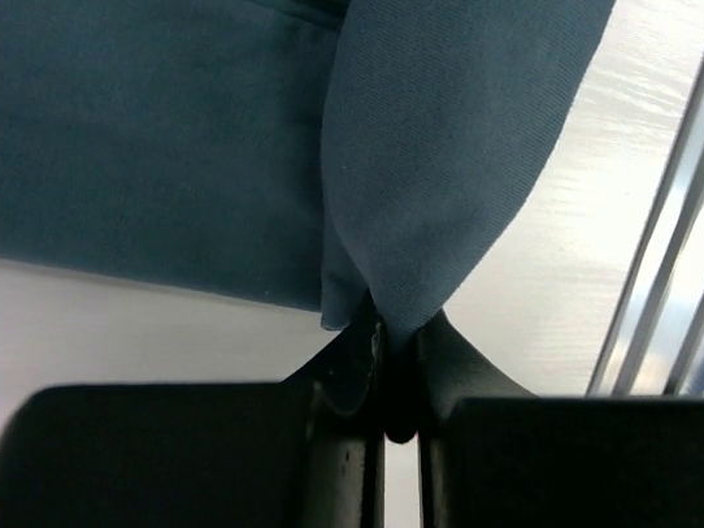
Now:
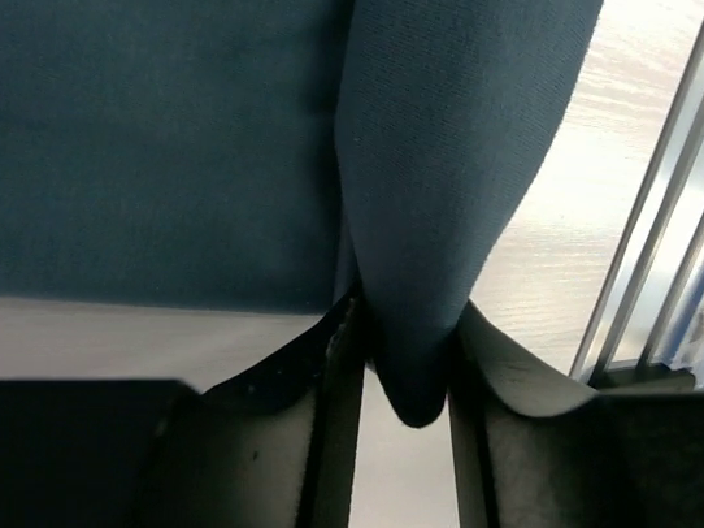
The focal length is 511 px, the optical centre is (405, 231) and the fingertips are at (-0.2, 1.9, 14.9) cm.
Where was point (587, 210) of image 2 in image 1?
[590, 241]
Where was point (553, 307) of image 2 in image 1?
[561, 335]
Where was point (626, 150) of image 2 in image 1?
[634, 167]
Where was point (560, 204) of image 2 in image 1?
[560, 236]
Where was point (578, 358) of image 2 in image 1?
[591, 387]
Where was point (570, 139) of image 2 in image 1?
[573, 156]
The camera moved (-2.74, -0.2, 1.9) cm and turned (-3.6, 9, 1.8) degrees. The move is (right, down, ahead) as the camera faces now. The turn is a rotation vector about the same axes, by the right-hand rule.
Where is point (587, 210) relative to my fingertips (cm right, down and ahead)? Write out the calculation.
In image 1: (590, 241)
Lens distortion: small
Without the rotation = (590, 241) rotated by (3.6, -9, -1.8) degrees = (503, 205)
Parallax in x = 503 − 587 = -84 px
Pixels from centre = 503 − 405 = 98 px
Depth = (focal length × move right − pixels from centre × move ahead) / parallax = (511 × (-2.74) − 98 × 1.9) / (-84) = (-1400.14 − 186.2) / (-84) = -1586.34 / (-84) = 18.9 cm
Right of the camera = (x − centre x) × depth / focal length = (587 − 405) × 18.9 / 511 = 6.7 cm
Down from the camera = (y − centre y) × depth / focal length = (210 − 231) × 18.9 / 511 = -0.8 cm
Offset = (right, down, depth) − fingertips = (6.7, -0.8, 18.9) − (-0.2, 1.9, 14.9) = (6.9, -2.7, 4.0) cm
Is that point where the fingertips would close? no
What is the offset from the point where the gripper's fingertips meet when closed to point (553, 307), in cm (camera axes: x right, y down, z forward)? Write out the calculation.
In image 1: (561, 335)
Lens distortion: small
Without the rotation = (561, 335) rotated by (3.6, -9, -1.8) degrees = (478, 295)
Parallax in x = 478 − 553 = -75 px
Pixels from centre = 478 − 405 = 73 px
Depth = (focal length × move right − pixels from centre × move ahead) / parallax = (511 × (-2.74) − 73 × 1.9) / (-75) = (-1400.14 − 138.7) / (-75) = -1538.84 / (-75) = 20.5 cm
Right of the camera = (x − centre x) × depth / focal length = (553 − 405) × 20.5 / 511 = 5.9 cm
Down from the camera = (y − centre y) × depth / focal length = (307 − 231) × 20.5 / 511 = 3.0 cm
Offset = (right, down, depth) − fingertips = (5.9, 3.0, 20.5) − (-0.2, 1.9, 14.9) = (6.1, 1.1, 5.6) cm
Is that point where the fingertips would close? no
